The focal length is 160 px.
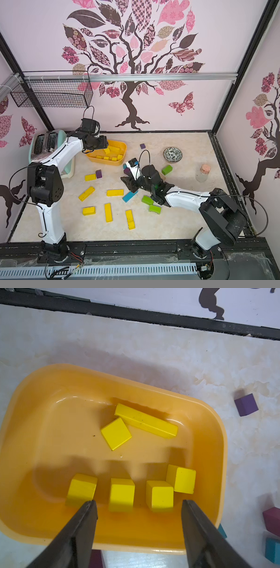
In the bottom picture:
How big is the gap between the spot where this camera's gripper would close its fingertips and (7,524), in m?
0.127

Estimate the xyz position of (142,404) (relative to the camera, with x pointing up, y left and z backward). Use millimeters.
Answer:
(32, -3, -223)

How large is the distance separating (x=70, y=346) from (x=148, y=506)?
0.243 metres

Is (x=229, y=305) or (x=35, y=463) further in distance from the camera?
(x=229, y=305)

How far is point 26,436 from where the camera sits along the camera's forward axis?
0.569 feet

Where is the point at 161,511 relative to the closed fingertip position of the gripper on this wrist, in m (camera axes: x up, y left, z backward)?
(-0.053, -0.029, -0.109)

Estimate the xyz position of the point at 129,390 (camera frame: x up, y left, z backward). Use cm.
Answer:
(4.4, 1.3, -19.0)

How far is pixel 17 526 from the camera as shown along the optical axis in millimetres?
143

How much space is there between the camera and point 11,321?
21.3cm

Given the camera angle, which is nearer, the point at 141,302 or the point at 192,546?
the point at 192,546

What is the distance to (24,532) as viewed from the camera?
0.142m

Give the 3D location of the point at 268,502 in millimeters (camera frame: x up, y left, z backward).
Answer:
(-124, -228, -286)

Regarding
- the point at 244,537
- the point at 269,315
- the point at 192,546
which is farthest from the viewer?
the point at 269,315

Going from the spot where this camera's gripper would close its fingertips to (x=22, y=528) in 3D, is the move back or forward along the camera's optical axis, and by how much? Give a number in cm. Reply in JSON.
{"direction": "forward", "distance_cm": 4.7}

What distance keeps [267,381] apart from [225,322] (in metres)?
0.146

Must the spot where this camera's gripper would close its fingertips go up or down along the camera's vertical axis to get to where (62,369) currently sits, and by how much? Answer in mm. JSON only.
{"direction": "up", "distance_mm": 105}

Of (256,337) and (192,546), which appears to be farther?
(256,337)

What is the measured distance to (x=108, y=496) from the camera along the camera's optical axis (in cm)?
22.0

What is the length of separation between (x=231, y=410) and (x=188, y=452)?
11.6 centimetres

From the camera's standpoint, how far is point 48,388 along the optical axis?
0.180 metres

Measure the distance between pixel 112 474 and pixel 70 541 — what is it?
0.527ft

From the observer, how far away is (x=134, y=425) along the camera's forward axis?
22.3 centimetres

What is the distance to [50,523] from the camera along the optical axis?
161mm

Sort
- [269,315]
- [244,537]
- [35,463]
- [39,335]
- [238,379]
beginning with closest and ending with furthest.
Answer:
[35,463] < [39,335] < [244,537] < [238,379] < [269,315]

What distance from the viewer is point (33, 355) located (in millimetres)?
217

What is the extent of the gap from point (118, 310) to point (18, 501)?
30.0 centimetres

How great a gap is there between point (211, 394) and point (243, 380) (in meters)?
0.080
